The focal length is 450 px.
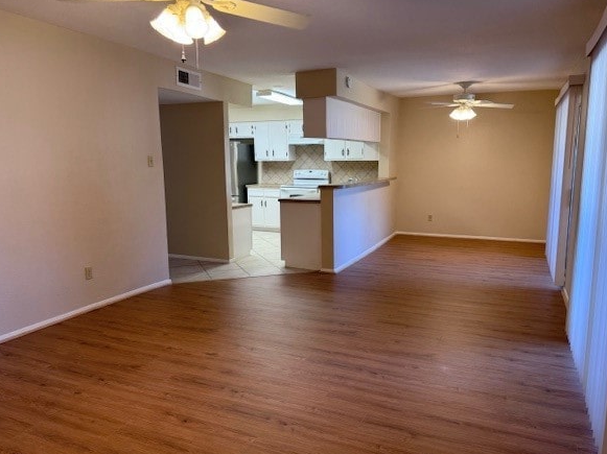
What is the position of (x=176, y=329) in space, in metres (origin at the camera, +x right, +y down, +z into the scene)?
(-1.05, 0.85, 3.76)

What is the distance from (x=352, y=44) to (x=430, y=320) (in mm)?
2564

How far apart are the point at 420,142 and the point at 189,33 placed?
6176mm

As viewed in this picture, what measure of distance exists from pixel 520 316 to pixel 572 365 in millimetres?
990

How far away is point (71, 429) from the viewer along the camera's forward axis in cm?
236

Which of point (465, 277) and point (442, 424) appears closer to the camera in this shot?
point (442, 424)

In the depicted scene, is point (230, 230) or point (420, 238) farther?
point (420, 238)

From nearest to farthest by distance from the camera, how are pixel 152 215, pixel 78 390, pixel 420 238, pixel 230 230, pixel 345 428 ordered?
1. pixel 345 428
2. pixel 78 390
3. pixel 152 215
4. pixel 230 230
5. pixel 420 238

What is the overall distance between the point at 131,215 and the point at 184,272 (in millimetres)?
1298

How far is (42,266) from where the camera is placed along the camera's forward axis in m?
3.74

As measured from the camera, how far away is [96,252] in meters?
4.22

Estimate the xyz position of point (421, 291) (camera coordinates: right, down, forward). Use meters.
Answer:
(1.25, 0.69, 4.77)

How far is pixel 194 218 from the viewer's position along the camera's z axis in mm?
6260

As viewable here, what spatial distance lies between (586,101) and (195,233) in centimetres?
475

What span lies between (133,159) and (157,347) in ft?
6.70

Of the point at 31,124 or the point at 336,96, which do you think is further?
the point at 336,96

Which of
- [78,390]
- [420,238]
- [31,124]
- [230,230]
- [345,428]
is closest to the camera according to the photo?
[345,428]

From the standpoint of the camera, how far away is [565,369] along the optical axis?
9.74 ft

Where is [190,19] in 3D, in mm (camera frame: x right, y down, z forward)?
(-566, -1043, 2319)

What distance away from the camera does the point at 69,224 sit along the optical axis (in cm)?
395

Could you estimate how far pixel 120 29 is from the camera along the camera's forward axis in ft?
12.6

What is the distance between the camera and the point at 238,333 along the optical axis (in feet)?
12.0

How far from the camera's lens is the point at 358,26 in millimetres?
3600
